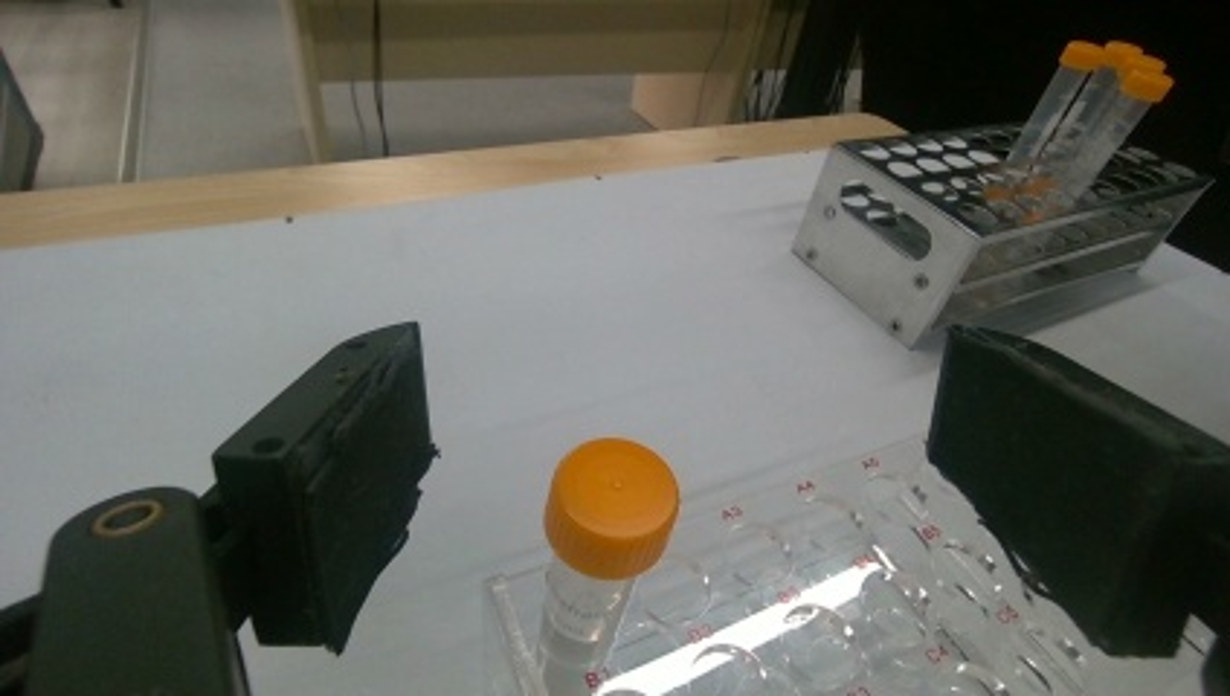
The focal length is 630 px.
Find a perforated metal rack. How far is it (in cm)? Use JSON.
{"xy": [938, 242], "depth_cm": 31.1}
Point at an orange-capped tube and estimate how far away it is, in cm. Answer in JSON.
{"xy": [613, 500], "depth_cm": 9.9}
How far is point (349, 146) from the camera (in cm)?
152.3
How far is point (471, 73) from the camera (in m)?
1.502
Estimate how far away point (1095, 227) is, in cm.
35.6
